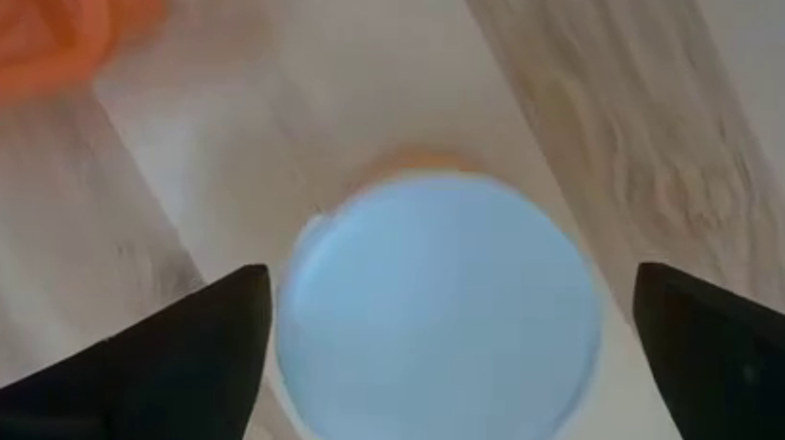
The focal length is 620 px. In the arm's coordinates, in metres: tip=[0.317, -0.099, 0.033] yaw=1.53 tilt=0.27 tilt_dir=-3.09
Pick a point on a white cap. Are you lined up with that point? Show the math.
White cap: pixel (437, 320)
Where the gripper would land: (460, 292)
Offset right in the image ≈ -0.005 m
Offset up in the image ≈ 0.003 m
Image right, in the arm's axes = (cos(yaw), sin(yaw)) = (cos(1.53), sin(1.53)) = (0.041, 0.999)
Image up, in the arm's axes = (-sin(yaw), cos(yaw)) = (-0.999, 0.041)
Move = offset right × image right + offset up × image up = -0.005 × (0.041, 0.999) + 0.003 × (-0.999, 0.041) = (-0.003, -0.005) m
Target = tip + move = (0.317, -0.099) + (-0.003, -0.005) = (0.314, -0.104) m
Distance to move = √((-0.003)² + (-0.005)²) = 0.006 m
Lined up (within 0.02 m)? 0.006 < 0.02, so yes
